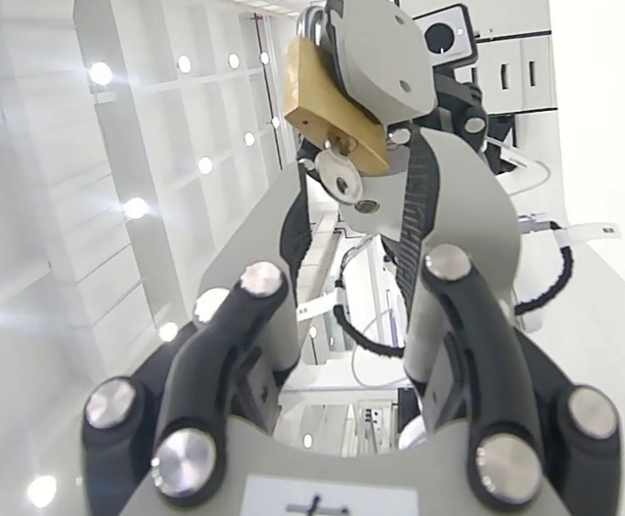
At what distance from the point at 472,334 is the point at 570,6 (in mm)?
537

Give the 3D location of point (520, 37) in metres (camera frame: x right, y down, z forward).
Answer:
(0.963, -0.992, 1.823)

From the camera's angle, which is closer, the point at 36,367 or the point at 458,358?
the point at 458,358

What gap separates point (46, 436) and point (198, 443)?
5234 mm

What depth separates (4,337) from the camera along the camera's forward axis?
3.969 meters

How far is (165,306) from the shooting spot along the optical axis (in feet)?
17.872

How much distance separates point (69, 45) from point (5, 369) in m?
2.980

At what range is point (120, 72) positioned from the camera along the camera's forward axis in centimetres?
444.4

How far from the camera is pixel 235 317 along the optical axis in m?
0.084

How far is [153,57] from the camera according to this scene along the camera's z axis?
4.833 m

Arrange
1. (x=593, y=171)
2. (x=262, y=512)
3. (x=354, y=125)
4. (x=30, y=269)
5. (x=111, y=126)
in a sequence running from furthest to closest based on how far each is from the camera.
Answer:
(x=111, y=126) → (x=30, y=269) → (x=593, y=171) → (x=354, y=125) → (x=262, y=512)

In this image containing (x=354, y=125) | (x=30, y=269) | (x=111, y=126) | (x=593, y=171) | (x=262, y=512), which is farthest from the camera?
(x=111, y=126)

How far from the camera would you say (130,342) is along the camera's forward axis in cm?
504.4

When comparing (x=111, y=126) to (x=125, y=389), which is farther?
(x=111, y=126)

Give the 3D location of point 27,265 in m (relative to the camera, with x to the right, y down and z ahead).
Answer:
(-2.572, 0.075, 4.087)

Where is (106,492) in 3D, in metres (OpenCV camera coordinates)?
(-0.029, 0.033, 0.069)

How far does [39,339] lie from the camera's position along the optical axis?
4.265 m

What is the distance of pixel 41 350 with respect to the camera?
429.4cm

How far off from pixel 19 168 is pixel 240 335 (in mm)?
4682

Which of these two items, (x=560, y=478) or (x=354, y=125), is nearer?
(x=560, y=478)

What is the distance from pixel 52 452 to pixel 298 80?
529.6 cm

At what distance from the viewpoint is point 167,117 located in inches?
198.18

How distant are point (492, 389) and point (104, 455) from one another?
0.059 metres
